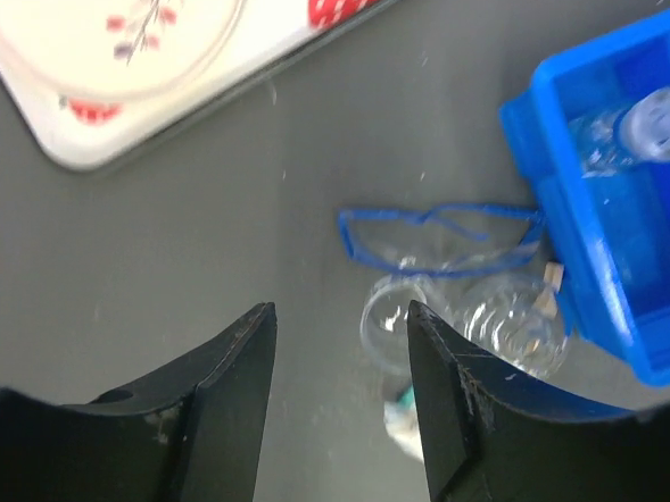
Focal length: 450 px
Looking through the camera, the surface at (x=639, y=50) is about 11 inches away.
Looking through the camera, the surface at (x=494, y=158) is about 13 inches away.
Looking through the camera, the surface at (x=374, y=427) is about 14 inches away.
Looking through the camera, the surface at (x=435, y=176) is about 13 inches away.
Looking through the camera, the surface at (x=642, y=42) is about 10 inches away.
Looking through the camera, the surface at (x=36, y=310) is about 15 inches away.
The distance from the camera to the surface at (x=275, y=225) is 14 inches.
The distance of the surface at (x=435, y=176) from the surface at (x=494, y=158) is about 2 inches.
